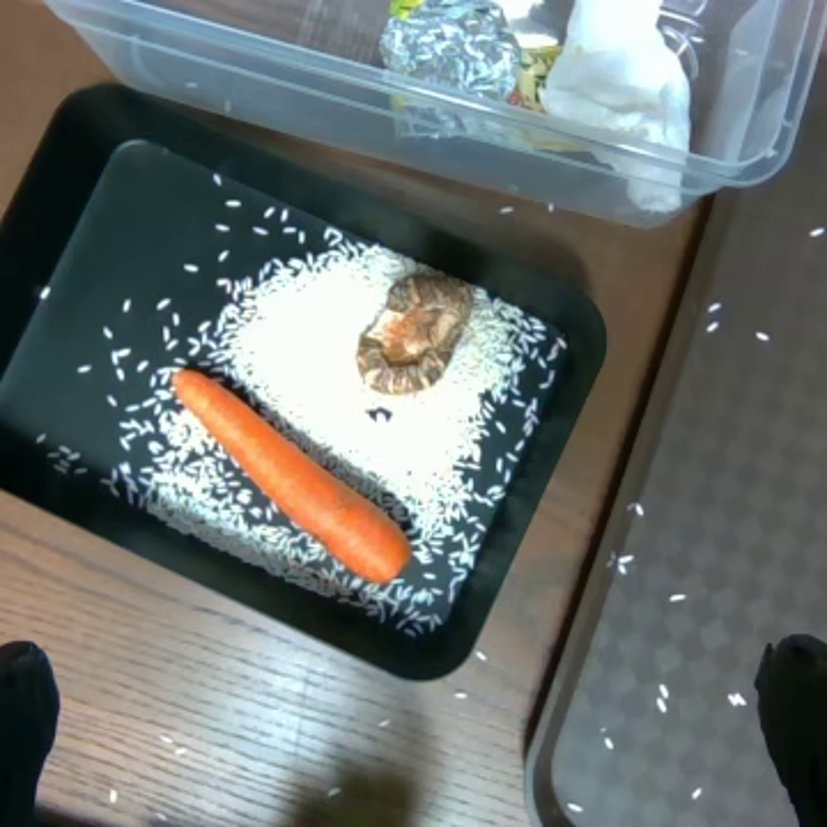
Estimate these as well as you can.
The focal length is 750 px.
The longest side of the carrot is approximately 13.8 centimetres.
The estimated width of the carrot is 2.5 centimetres.
